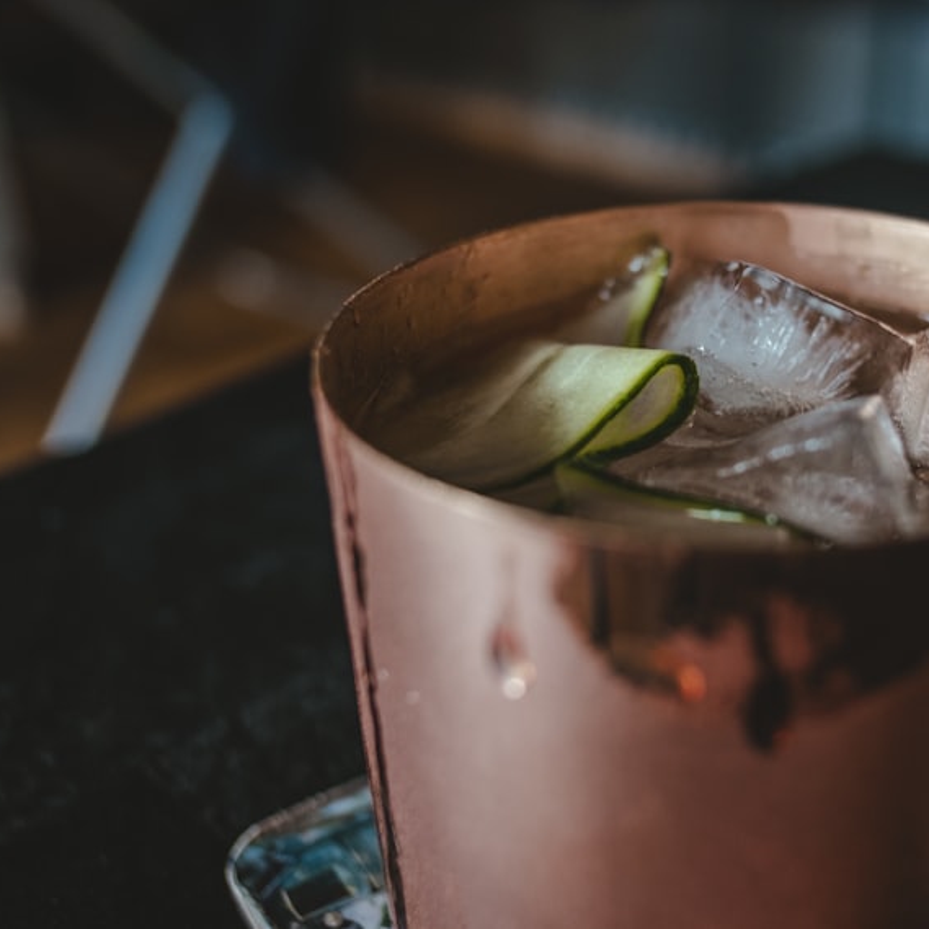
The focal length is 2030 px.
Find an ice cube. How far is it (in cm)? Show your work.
Location: (802, 474)
Edge pixels: (616, 464), (913, 480)
Apparent size = √((913 - 616)² + (480 - 464)²) = 297 px
Real size ≈ 3.1 cm
Distance from the camera = focal length × real size / apparent size = 2030 × 3.1 / 297 = 21.2 cm
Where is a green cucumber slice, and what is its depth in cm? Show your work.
Location: (542, 412)
Edge pixels: (382, 448), (696, 376)
Apparent size = √((696 - 382)² + (448 - 376)²) = 322 px
Real size ≈ 3.5 cm
Distance from the camera = focal length × real size / apparent size = 2030 × 3.5 / 322 = 22.1 cm
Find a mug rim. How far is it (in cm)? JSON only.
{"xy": [668, 537], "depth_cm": 17.5}
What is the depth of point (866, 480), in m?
0.206
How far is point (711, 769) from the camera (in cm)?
18.1
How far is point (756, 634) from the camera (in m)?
0.176
